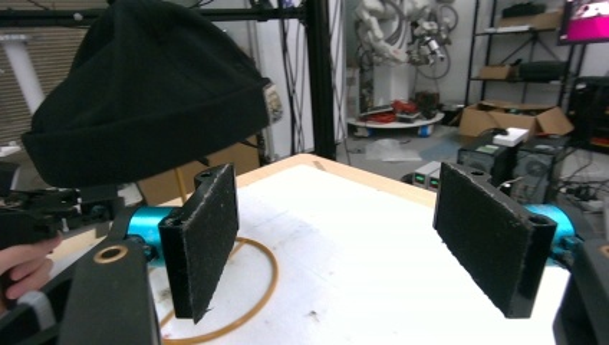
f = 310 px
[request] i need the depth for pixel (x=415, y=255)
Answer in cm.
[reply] 36 centimetres
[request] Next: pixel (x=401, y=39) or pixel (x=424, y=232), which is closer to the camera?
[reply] pixel (x=424, y=232)
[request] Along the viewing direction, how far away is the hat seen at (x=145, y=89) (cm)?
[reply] 19 centimetres
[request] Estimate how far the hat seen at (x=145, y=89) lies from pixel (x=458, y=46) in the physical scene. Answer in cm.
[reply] 344 centimetres
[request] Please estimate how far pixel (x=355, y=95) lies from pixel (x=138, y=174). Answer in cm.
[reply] 301 centimetres
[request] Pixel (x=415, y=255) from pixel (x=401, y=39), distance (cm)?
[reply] 288 centimetres
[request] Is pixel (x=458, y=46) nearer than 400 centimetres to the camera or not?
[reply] yes
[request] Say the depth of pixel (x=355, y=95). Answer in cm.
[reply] 304 centimetres
